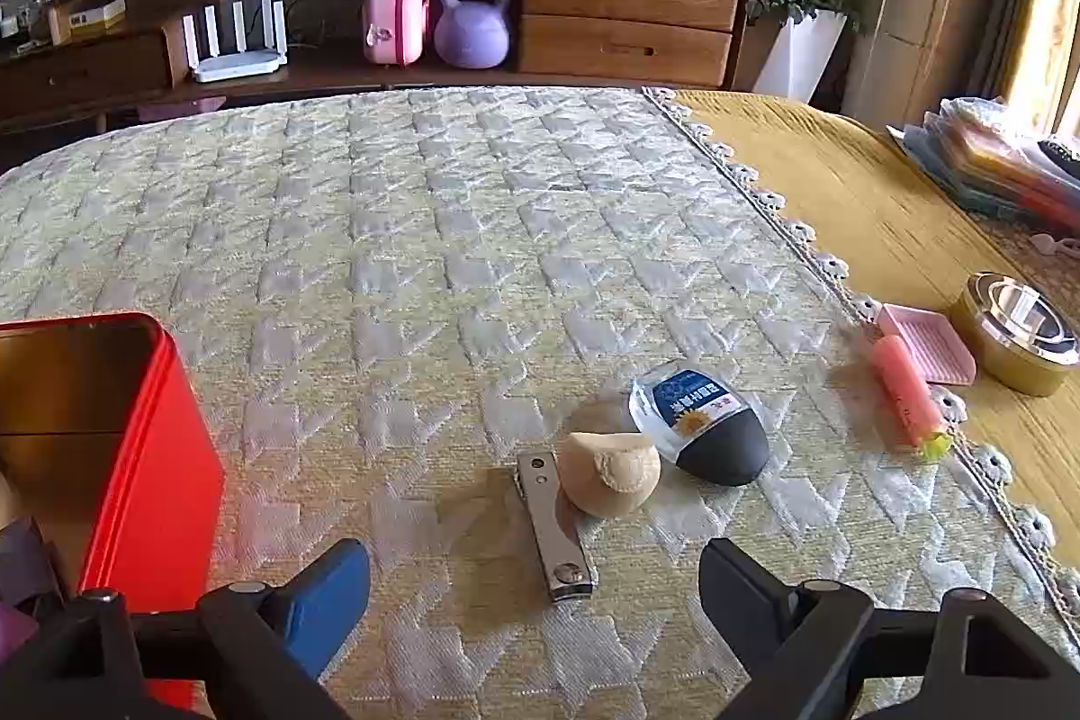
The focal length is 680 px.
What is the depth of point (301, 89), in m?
1.405
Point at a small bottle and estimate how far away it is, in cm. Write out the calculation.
Position in the image: (700, 425)
Edges: (646, 374), (755, 477)
Size in pixels = √((755 - 646)² + (477 - 374)²) = 150 px
Real size ≈ 5.2 cm
Distance = focal length × real size / size in pixels = 680 × 5.2 / 150 = 23.6 cm
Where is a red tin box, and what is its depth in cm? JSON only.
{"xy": [85, 409], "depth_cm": 19.4}
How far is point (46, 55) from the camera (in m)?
1.179
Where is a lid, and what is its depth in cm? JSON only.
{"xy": [1015, 315], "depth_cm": 27.8}
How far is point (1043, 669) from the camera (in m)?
0.061
